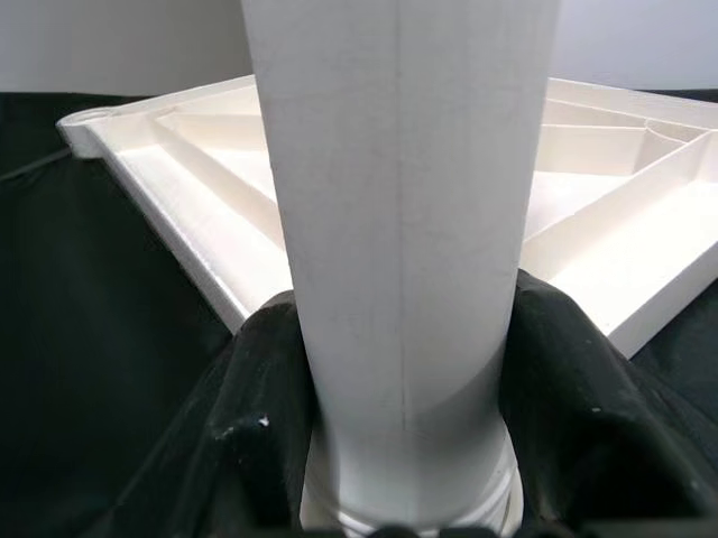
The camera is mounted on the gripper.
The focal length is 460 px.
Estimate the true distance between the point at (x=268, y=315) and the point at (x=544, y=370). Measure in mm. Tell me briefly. The Euclidean distance from the point at (x=268, y=315) to the point at (x=544, y=370) measures 42 millimetres.
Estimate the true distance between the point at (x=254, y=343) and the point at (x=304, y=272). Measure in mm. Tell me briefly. The Euclidean distance from the point at (x=254, y=343) to the point at (x=304, y=272) measures 13 millimetres.
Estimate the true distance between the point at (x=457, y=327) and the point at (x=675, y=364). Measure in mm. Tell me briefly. The Euclidean distance from the point at (x=457, y=327) to the point at (x=675, y=364) measures 129 millimetres.
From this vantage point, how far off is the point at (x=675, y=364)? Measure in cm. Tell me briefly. From where the picture was taken, the point at (x=675, y=364) is about 14.8 centimetres away.
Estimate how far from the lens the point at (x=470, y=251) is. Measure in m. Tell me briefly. The range from the camera to the point at (x=470, y=251) is 0.057 metres.
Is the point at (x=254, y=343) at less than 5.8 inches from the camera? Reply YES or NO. YES
